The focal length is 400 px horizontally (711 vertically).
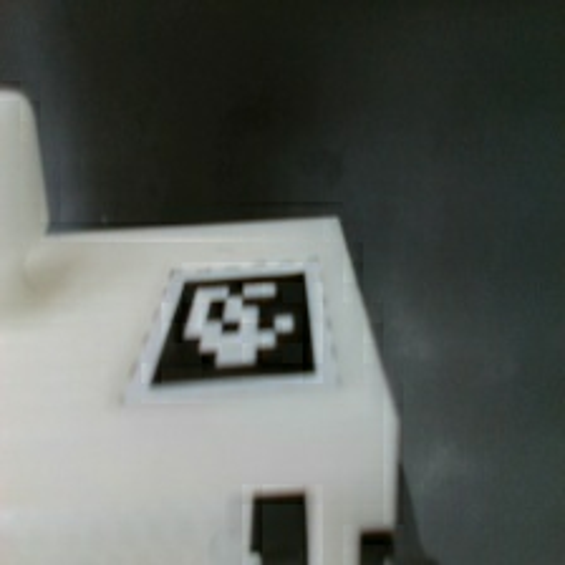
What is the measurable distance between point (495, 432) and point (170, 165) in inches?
4.94

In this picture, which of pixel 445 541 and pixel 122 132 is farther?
pixel 445 541

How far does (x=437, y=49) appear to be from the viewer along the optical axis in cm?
11.9

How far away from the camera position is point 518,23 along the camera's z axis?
4.63 inches

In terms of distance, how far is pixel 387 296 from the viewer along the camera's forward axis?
135 millimetres

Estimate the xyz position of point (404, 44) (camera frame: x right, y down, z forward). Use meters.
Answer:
(0.035, -0.039, 0.119)

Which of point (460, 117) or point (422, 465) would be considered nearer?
point (460, 117)

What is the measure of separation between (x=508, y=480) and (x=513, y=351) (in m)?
0.030

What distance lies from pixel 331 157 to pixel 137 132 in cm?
6.1

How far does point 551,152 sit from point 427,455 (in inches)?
2.76

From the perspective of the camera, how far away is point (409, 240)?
13.1 centimetres

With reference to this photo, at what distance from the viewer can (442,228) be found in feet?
0.427

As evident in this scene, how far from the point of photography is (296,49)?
0.119 m

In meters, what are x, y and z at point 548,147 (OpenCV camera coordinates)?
(0.082, -0.023, 0.125)

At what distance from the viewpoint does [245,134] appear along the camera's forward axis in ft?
0.407

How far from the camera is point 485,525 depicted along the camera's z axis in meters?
0.154

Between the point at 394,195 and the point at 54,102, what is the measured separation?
0.351 ft

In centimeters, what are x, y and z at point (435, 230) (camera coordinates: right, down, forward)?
(4.8, -0.9, 13.0)

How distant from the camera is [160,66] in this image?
120 mm

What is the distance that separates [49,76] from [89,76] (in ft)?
0.040

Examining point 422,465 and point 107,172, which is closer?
point 107,172
